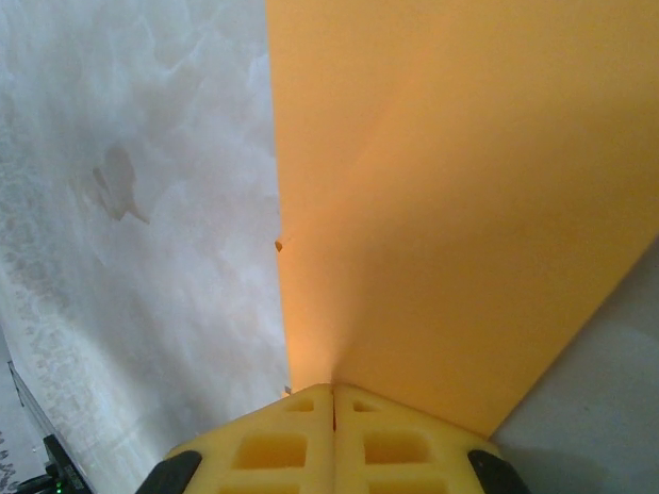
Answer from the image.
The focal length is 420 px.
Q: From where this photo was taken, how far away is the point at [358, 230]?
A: approximately 3 inches
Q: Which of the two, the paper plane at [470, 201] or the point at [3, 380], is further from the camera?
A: the point at [3, 380]
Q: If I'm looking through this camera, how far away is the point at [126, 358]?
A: approximately 8 inches
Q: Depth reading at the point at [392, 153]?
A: approximately 3 inches
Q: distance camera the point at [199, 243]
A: approximately 5 inches
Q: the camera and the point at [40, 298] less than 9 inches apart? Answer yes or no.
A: no
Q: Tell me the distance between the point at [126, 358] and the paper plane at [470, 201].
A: approximately 8 inches
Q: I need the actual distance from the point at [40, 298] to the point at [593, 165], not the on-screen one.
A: approximately 14 inches
